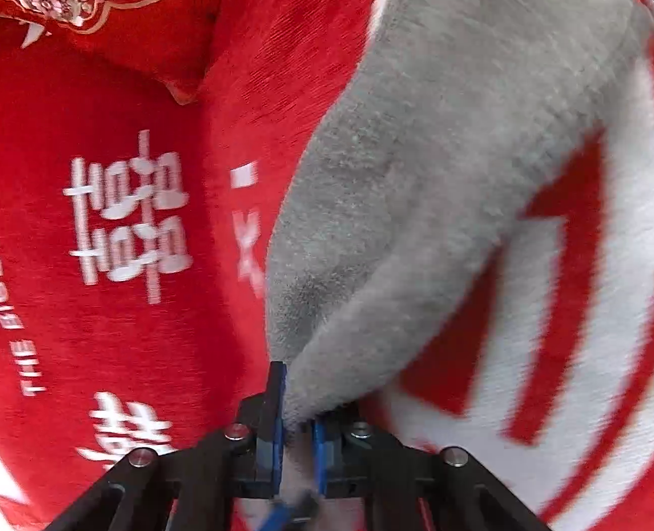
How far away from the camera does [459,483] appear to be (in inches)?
2.23

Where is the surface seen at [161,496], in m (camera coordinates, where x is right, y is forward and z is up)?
(-0.040, 0.054, -0.058)

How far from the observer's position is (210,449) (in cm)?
6.8

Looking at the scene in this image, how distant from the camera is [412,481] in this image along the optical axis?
6.0cm

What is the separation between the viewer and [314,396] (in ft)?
0.297

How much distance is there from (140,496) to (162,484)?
10 millimetres

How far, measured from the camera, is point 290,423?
0.091 meters

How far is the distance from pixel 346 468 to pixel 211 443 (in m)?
0.038

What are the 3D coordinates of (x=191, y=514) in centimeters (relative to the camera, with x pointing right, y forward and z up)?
(-2.7, 4.4, -5.2)

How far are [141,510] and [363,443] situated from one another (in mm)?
62

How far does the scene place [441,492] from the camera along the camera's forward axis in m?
0.060

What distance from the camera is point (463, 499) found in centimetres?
5.1

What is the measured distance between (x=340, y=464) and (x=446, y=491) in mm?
30

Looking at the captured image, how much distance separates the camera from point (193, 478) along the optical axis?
55 millimetres

